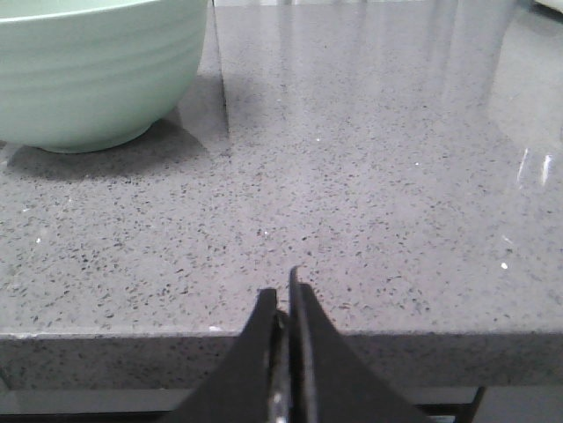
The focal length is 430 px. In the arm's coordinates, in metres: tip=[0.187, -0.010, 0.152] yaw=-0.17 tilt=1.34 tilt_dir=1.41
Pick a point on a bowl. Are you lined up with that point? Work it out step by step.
Bowl: at (94, 70)
Where the gripper would land if lowered vertically: (296, 417)
Error right in the image: about -0.098 m
Error up in the image: about 0.146 m
Image right, in the arm's axes = (cos(yaw), sin(yaw)) = (cos(-0.17), sin(-0.17)) = (0.986, -0.169)
Image up, in the arm's axes = (-sin(yaw), cos(yaw)) = (0.169, 0.986)
Move = error right * image right + error up * image up = -0.098 * (0.986, -0.169) + 0.146 * (0.169, 0.986) = (-0.072, 0.161) m
New position = tip + move = (0.187, -0.010) + (-0.072, 0.161) = (0.115, 0.151) m
Distance to move = sqrt((-0.072)^2 + 0.161^2) = 0.176 m
Lined up (within 0.02 m)? 0.176 >= 0.02, so no
